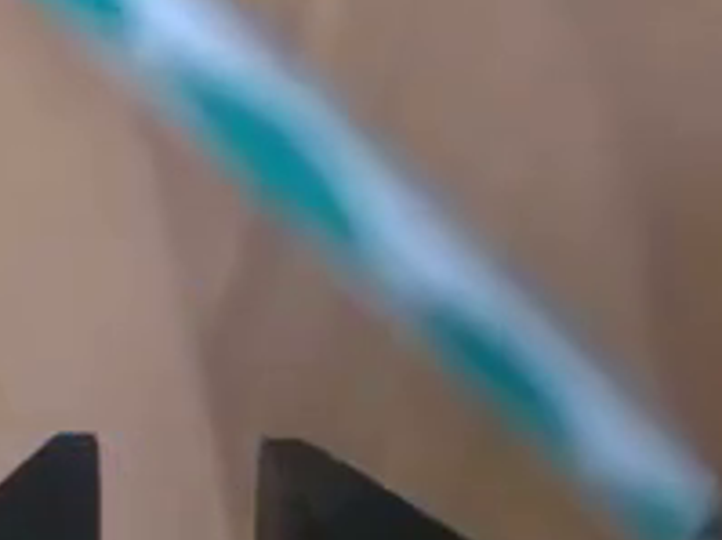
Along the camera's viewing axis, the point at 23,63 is 5 inches out.
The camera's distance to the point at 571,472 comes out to 5 inches.
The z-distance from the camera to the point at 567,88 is 5 inches.
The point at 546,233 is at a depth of 5 inches.
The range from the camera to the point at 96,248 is 5 inches.
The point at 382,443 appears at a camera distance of 5 inches.
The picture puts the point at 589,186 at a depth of 5 inches.
